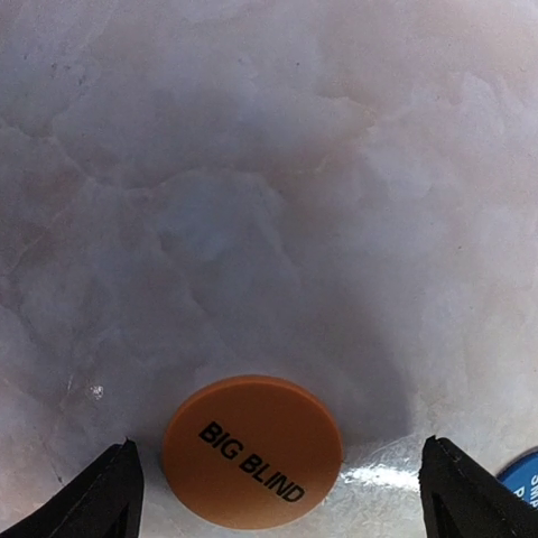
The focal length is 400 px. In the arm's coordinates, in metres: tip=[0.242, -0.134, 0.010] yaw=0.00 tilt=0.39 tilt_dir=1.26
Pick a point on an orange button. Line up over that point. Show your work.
Orange button: at (252, 454)
Spot straight below the gripper: (278, 460)
Gap right in the picture ~ -0.006 m
Gap up in the picture ~ 0.002 m
Picture right, in the arm's axes = (cos(yaw), sin(yaw)) = (cos(0.00), sin(0.00)) = (1.000, 0.000)
Picture up, in the arm's axes = (-sin(yaw), cos(yaw)) = (0.000, 1.000)
Move = gap right * picture right + gap up * picture up = -0.006 * (1.000, 0.000) + 0.002 * (0.000, 1.000) = (-0.006, 0.002) m
Target = tip + move = (0.242, -0.134) + (-0.006, 0.002) = (0.236, -0.132) m
Distance to move = sqrt((-0.006)**2 + 0.002**2) = 0.006 m
Lined up before moving (within 0.02 m)? 0.006 < 0.02, so yes
